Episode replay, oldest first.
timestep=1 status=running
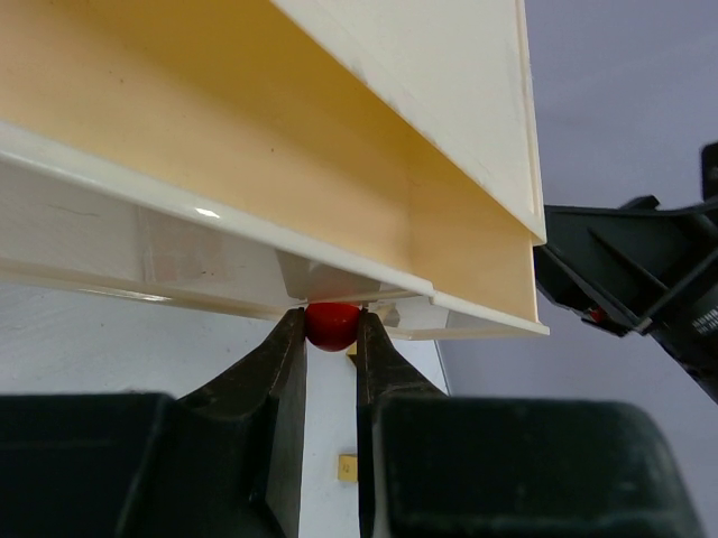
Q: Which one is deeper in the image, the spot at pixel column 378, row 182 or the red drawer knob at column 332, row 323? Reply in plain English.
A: Of the red drawer knob at column 332, row 323 and the spot at pixel column 378, row 182, the one with the larger depth is the spot at pixel column 378, row 182.
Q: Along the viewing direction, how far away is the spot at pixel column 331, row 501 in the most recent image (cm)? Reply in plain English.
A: The distance between the lens and the spot at pixel column 331, row 501 in the most recent image is 41 centimetres.
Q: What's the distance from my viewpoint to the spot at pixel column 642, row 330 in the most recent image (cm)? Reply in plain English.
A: Seen from the camera, the spot at pixel column 642, row 330 in the most recent image lies at a depth of 24 centimetres.
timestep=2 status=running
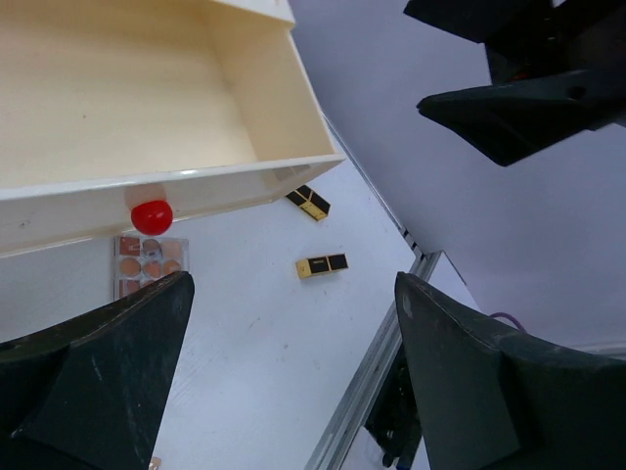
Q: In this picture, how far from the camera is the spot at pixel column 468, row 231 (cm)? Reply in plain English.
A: In this image, the depth of the spot at pixel column 468, row 231 is roughly 71 centimetres.
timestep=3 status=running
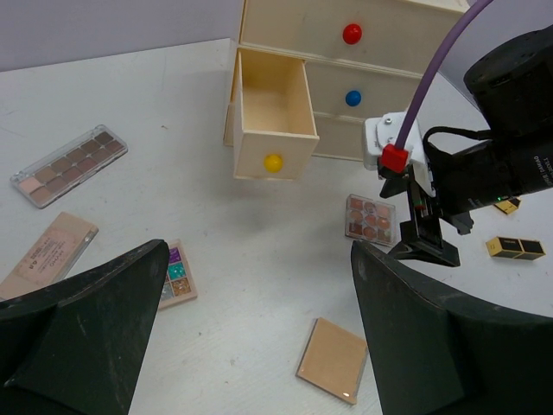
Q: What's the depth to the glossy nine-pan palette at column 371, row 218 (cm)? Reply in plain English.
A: Along the camera's viewing axis, the glossy nine-pan palette at column 371, row 218 is 48 centimetres out.
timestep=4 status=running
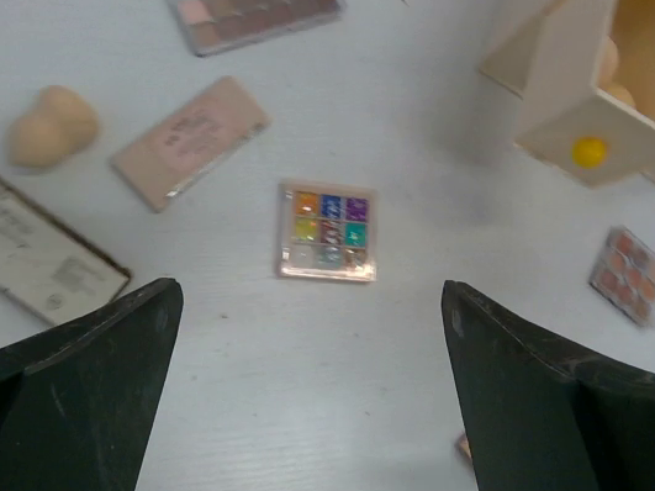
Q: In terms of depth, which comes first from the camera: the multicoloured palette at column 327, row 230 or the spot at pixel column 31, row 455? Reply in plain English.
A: Checking the multicoloured palette at column 327, row 230 against the spot at pixel column 31, row 455, the one with less depth is the spot at pixel column 31, row 455.
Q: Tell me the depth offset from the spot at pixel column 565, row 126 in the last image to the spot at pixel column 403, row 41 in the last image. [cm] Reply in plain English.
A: How much farther the spot at pixel column 403, row 41 in the last image is than the spot at pixel column 565, row 126 in the last image from the camera: 12 centimetres.
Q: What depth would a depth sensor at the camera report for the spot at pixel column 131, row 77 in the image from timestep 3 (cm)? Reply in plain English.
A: The camera is separated from the spot at pixel column 131, row 77 in the image from timestep 3 by 52 centimetres.
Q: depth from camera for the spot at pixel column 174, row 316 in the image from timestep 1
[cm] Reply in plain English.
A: The distance from the camera to the spot at pixel column 174, row 316 in the image from timestep 1 is 32 centimetres.
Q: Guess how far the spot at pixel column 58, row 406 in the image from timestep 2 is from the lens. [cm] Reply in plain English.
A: The camera sees the spot at pixel column 58, row 406 in the image from timestep 2 at a depth of 7 centimetres.
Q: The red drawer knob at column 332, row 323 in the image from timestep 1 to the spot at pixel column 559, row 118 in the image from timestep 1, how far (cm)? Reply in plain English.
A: The estimated distance from the spot at pixel column 559, row 118 in the image from timestep 1 to the red drawer knob at column 332, row 323 in the image from timestep 1 is 50 centimetres.
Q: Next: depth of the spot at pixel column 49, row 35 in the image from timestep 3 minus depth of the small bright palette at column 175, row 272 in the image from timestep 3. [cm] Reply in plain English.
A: The range offset of the spot at pixel column 49, row 35 in the image from timestep 3 beyond the small bright palette at column 175, row 272 in the image from timestep 3 is 9 centimetres.
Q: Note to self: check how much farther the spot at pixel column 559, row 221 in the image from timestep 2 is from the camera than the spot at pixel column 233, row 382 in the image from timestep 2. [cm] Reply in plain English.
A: With the spot at pixel column 233, row 382 in the image from timestep 2 set to zero depth, the spot at pixel column 559, row 221 in the image from timestep 2 sits at 22 centimetres.
